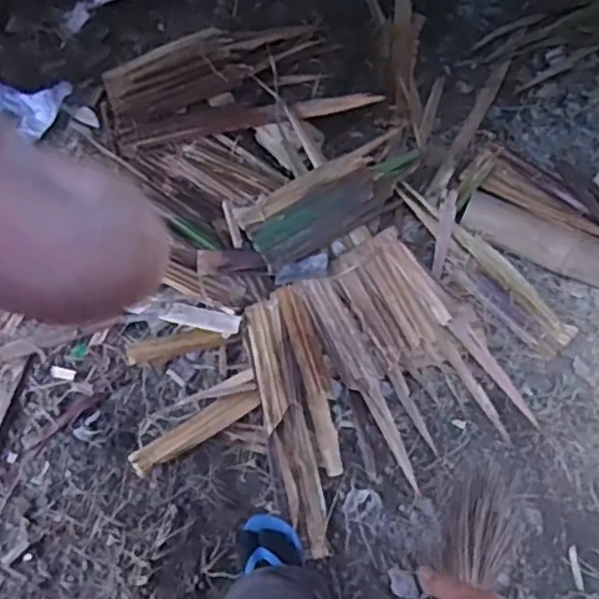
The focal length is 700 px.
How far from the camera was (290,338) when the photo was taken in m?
1.387

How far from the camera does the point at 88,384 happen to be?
137.3cm

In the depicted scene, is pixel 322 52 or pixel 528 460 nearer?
pixel 528 460

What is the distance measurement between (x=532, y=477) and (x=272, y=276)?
64.8 centimetres

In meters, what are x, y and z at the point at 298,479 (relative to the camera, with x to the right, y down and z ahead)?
(-0.001, 0.335, 1.299)

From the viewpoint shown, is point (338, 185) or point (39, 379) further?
point (338, 185)

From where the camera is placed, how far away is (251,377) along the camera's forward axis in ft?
4.497

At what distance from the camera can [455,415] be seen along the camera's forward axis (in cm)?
137.0

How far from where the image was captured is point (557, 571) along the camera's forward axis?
1.257m

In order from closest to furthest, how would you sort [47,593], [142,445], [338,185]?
[47,593], [142,445], [338,185]

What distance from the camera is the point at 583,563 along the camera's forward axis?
49.71 inches

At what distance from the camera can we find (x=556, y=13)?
183.1 centimetres

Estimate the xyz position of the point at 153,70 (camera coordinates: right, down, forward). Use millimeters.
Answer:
(-355, -558, 1722)

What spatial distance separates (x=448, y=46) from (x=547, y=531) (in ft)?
4.021

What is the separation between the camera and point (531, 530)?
128.8cm

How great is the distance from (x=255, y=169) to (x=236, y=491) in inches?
28.05

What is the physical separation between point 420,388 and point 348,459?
0.656 ft

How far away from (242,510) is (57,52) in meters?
1.309

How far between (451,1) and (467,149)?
531mm

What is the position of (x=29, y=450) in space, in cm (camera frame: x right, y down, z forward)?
(-50.5, 28.2, 131.4)

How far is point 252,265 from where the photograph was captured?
4.780ft

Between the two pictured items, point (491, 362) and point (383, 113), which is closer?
point (491, 362)

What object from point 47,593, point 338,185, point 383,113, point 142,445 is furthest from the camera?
point 383,113
